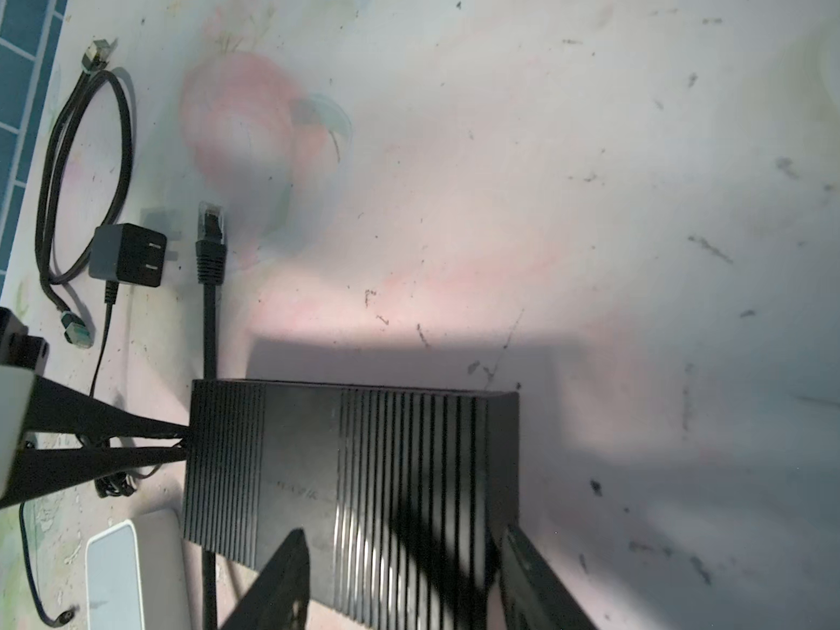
**Would you say the wall adapter is narrower than 1.5 cm?**
No.

**I need the image direction: is the small white box at <138, 614> up or down from the wall adapter in this shot?**
down

**Would moving the wall adapter left or right bring it to the horizontal centre of the image?**
right

**With the wrist camera held in place, toward which side should the small white box at <138, 614> be moved to centre it horizontally in the image?**
right

